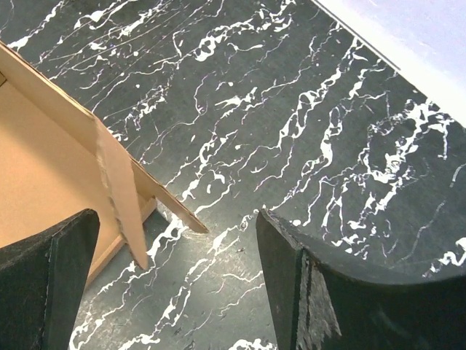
lateral offset of the box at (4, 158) from the gripper fingers (m)? 0.220 meters to the left
How far is the box from me, looking through this camera (m)? roughly 0.383 meters
